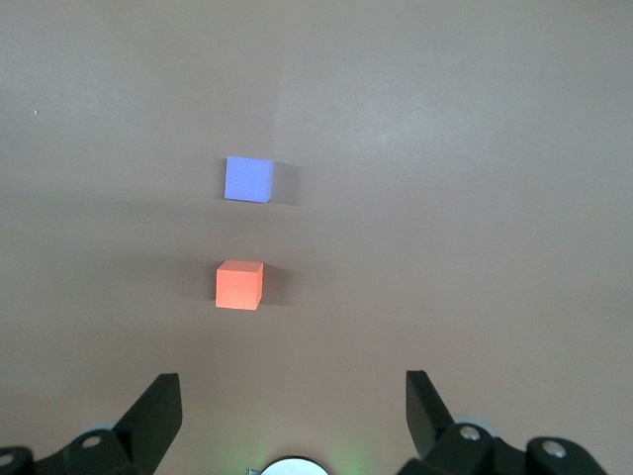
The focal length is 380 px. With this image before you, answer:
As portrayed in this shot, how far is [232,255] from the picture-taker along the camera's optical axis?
2.074 ft

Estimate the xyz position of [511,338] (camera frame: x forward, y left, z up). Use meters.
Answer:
(0.654, -0.332, -0.172)

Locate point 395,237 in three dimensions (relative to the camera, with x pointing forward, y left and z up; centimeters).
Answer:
(62.1, -12.3, 0.3)

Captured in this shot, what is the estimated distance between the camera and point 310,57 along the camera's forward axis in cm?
56.5

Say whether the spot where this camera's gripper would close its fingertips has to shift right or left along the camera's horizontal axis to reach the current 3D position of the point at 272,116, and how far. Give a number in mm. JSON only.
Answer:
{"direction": "left", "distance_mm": 60}

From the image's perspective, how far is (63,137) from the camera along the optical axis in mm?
596

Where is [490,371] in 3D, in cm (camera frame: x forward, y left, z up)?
(66.8, -30.0, -23.3)

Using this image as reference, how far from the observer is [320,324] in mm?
655

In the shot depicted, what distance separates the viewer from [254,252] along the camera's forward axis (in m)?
0.630

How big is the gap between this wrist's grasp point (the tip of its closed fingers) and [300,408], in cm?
58.1

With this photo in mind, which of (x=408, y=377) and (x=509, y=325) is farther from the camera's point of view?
(x=509, y=325)

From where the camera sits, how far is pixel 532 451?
0.095 metres

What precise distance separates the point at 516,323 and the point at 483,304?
6.9 cm

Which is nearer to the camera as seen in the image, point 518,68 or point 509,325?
point 518,68

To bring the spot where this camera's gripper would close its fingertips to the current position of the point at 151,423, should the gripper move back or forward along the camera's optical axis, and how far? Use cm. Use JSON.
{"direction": "back", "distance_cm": 4.0}

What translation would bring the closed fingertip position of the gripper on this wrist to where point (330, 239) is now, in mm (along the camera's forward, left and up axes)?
(460, -30, 58)

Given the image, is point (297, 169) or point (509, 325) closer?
point (297, 169)

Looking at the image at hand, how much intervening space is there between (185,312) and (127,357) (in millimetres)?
142

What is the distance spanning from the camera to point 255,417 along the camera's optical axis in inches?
27.38

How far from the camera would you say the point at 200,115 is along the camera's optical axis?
0.585 metres

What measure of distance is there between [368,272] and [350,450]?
34.6 cm

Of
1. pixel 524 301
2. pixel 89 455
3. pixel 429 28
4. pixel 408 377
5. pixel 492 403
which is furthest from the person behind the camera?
pixel 492 403

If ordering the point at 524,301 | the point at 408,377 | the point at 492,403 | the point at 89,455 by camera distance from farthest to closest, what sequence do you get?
1. the point at 492,403
2. the point at 524,301
3. the point at 408,377
4. the point at 89,455

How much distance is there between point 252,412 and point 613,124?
0.760 metres

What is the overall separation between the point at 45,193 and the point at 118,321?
24.0 centimetres

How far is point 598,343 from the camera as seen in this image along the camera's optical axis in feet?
2.143

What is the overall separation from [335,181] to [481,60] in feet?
0.912
